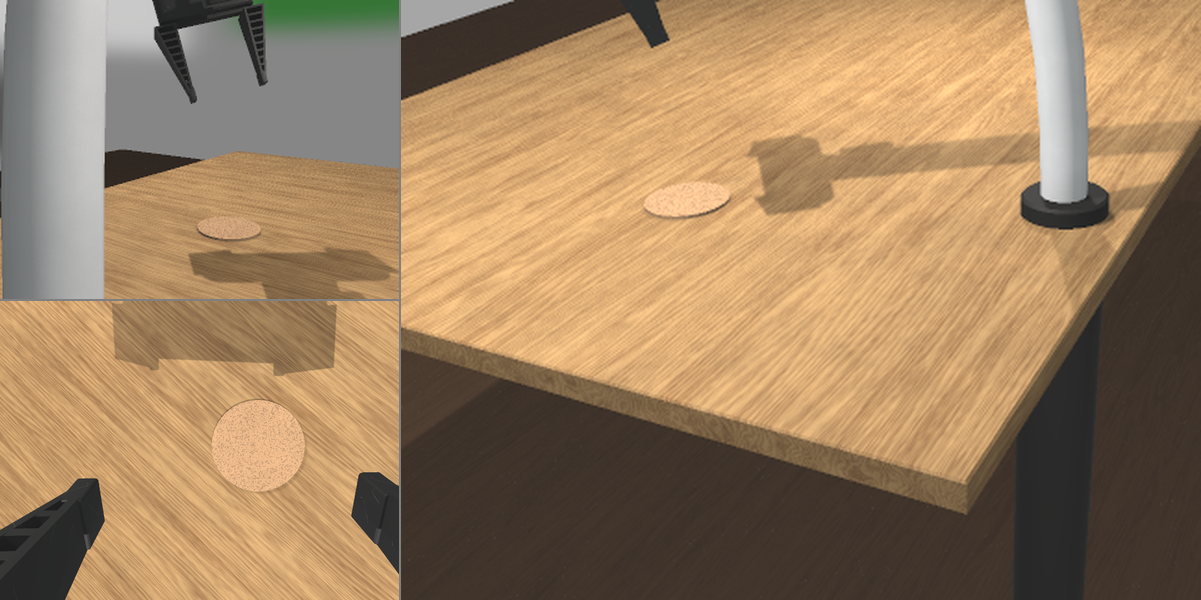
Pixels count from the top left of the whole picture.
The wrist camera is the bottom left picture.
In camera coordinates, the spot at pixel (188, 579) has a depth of 36.0 centimeters.
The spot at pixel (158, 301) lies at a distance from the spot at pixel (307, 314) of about 16.6 centimeters.
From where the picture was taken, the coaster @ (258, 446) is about 32.2 centimeters away.
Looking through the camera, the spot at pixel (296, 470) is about 31.4 centimeters away.
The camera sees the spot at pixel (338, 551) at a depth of 31.3 centimeters.
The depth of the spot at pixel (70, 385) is 38.1 centimeters.
